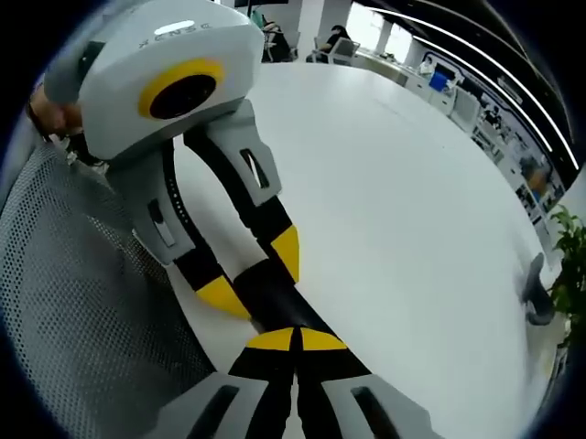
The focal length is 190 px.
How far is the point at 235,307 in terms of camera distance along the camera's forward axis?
12.0 cm

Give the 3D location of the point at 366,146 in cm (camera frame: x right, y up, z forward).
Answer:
(11.4, 13.7, 26.5)

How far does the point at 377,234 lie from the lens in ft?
0.609

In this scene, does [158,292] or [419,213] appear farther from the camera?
[419,213]

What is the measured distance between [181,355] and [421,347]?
0.210 metres

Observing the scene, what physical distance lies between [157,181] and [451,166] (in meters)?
0.491

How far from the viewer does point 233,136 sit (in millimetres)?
91

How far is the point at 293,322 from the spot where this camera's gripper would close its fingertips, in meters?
0.013

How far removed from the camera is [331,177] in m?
0.217

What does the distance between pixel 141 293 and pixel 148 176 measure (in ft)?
0.347

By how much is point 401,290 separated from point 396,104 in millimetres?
587

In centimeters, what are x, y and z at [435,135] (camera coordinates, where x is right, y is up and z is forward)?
(39.3, 27.5, 37.7)

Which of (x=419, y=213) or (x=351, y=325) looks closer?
(x=351, y=325)

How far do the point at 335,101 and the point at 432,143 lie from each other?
256 mm

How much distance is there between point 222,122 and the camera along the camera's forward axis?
3.30 inches

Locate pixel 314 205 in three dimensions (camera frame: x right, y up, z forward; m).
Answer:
(0.021, 0.029, 0.194)

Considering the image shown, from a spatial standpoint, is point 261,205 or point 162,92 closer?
point 162,92

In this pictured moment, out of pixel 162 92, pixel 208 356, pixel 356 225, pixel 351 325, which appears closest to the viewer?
pixel 162 92

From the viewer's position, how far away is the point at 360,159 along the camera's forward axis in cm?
24.4

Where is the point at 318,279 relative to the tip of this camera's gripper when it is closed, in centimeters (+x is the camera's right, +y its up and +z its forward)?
(0.9, 1.8, 2.9)

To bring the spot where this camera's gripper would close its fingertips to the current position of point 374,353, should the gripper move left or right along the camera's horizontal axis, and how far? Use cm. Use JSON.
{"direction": "right", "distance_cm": 5.6}

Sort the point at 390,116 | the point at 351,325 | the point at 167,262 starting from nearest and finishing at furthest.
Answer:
the point at 167,262 → the point at 351,325 → the point at 390,116

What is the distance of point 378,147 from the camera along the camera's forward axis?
0.270 m

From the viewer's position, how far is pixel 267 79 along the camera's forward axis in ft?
1.316

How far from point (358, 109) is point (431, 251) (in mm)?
340

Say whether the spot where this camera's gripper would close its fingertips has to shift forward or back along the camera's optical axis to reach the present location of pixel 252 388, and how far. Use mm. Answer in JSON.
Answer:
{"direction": "back", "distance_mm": 80}

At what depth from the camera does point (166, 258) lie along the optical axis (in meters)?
0.091
